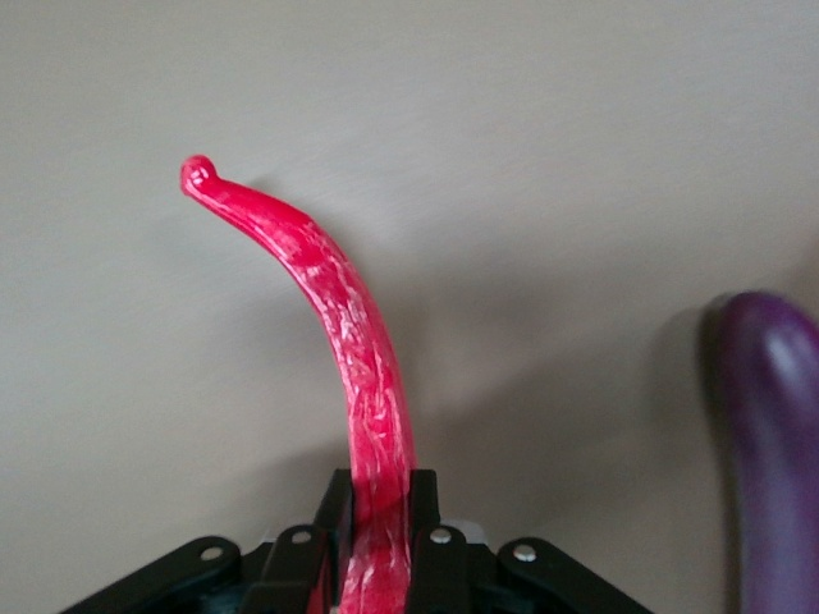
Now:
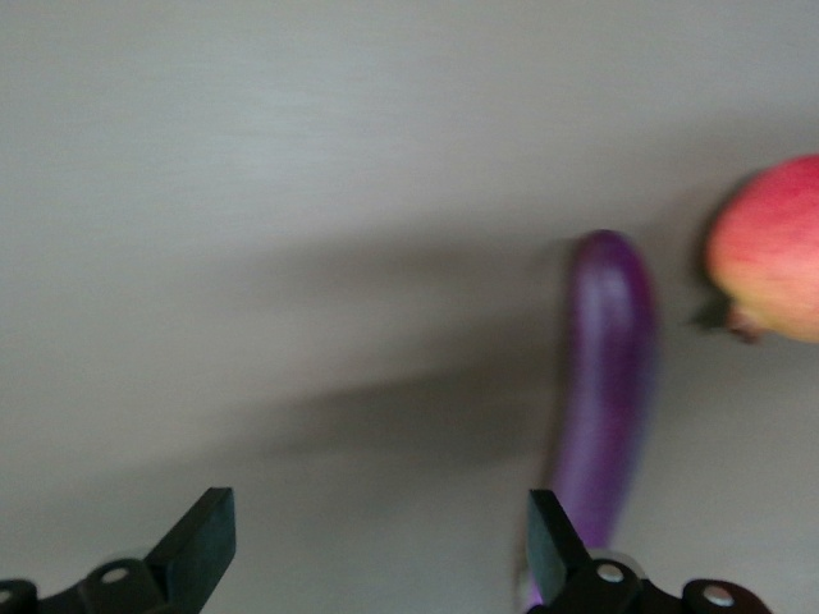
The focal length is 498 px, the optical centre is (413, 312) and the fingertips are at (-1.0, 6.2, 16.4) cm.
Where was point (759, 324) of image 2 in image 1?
out of view
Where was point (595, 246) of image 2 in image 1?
[754, 311]
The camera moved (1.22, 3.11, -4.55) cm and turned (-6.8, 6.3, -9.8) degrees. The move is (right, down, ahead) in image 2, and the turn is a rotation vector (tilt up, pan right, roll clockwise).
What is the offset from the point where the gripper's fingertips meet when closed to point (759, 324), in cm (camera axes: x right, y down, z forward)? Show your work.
Same point in image 1: out of view, so can't triangulate
Depth by eye ≈ 21.0 cm
Right of the camera ≈ 14.8 cm
Down from the camera ≈ 0.5 cm
Offset = (right, down, depth) - fingertips = (14.8, 0.5, 21.0) - (-1.0, 6.2, 16.4) = (15.8, -5.7, 4.6) cm
Would closing now pinch that exact spot? no
